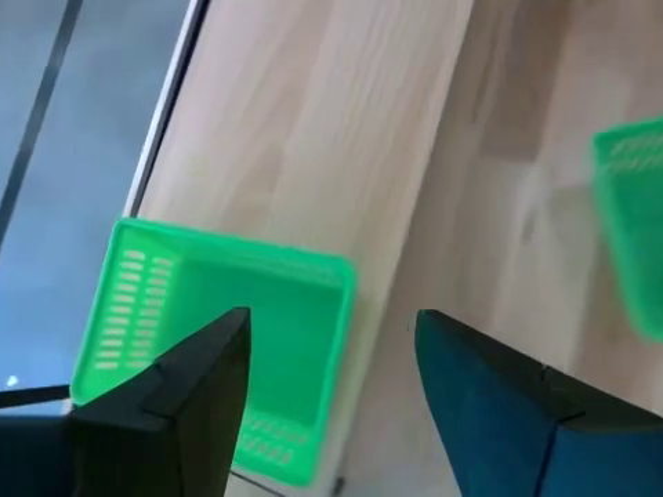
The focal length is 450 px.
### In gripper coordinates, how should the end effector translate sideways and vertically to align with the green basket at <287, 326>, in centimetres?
Left 1.9 centimetres / down 8.8 centimetres.

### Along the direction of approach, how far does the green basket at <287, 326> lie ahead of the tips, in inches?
6.2 inches.

